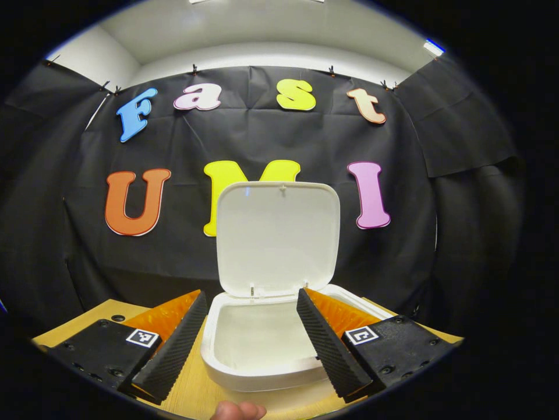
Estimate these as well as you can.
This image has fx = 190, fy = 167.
I need the actual distance from the spot at pixel (213, 200) to the spot at pixel (251, 280), not the on-screen one. -> about 41.9 cm
how far the spot at pixel (155, 164) from the spot at pixel (142, 331) -> about 68.4 cm
Roughly how much farther back than the spot at pixel (251, 280) is the spot at pixel (213, 200)? -> about 34.8 cm
Looking at this photo, what's the depth of the spot at pixel (357, 142)? -> about 72.0 cm
How much more distant than the spot at pixel (142, 331) is the spot at pixel (359, 277)? -> about 60.3 cm
